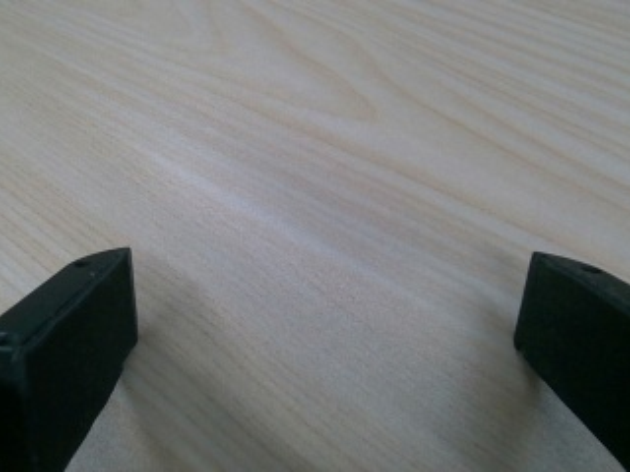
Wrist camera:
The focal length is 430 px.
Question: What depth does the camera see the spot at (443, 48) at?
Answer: 151 millimeters

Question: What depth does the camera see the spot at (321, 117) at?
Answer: 133 millimeters

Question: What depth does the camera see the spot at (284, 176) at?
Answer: 122 millimeters

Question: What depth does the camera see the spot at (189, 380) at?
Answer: 95 millimeters

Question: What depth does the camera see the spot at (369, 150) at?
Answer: 128 millimeters

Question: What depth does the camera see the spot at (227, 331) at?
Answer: 101 millimeters

